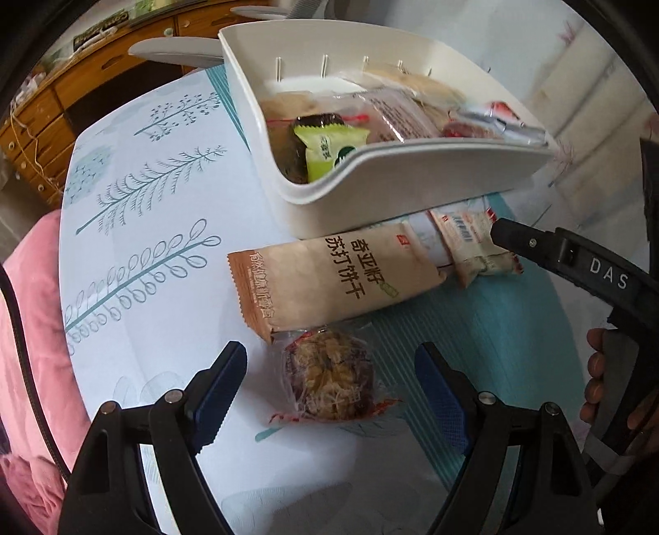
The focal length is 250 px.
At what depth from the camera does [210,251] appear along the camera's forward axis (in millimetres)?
146

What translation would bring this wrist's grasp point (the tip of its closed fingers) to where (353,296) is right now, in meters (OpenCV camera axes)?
(0.013, -0.025, 0.002)

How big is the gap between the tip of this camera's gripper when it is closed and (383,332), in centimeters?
3.7

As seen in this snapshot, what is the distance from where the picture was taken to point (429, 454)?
0.123 m

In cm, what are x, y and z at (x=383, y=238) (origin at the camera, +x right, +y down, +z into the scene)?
(3.3, -2.4, 15.0)

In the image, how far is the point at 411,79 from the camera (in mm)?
191

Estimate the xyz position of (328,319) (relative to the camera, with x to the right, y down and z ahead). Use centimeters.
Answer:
(0.0, 2.1, 12.6)

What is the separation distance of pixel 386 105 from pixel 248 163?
0.115 metres

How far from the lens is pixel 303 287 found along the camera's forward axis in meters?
0.130

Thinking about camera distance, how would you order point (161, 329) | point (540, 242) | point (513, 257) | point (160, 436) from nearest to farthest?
point (160, 436) < point (540, 242) < point (161, 329) < point (513, 257)

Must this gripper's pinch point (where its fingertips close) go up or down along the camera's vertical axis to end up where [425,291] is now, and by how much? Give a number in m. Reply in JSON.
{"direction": "up", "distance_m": 0.027}

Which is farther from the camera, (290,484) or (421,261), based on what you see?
(421,261)

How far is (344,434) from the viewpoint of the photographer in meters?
0.123

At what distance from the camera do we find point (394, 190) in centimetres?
13.1

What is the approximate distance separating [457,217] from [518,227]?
0.066 m

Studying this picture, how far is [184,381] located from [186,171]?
15.7cm

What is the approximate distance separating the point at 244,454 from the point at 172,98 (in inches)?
14.11

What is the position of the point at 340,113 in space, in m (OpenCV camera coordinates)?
(0.009, -0.121, 0.158)

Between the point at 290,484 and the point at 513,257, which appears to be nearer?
the point at 290,484

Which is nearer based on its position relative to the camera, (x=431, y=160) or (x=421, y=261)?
(x=431, y=160)

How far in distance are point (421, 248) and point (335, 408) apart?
0.107m

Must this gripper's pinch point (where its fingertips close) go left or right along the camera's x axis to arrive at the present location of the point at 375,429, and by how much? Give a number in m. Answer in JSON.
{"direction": "right", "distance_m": 0.028}

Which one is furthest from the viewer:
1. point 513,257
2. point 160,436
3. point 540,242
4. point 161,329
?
point 513,257

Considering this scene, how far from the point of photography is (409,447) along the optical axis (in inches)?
4.88

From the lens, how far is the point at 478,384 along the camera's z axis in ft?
0.459

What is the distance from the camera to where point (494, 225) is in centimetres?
13.4

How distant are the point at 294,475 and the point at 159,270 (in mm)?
147
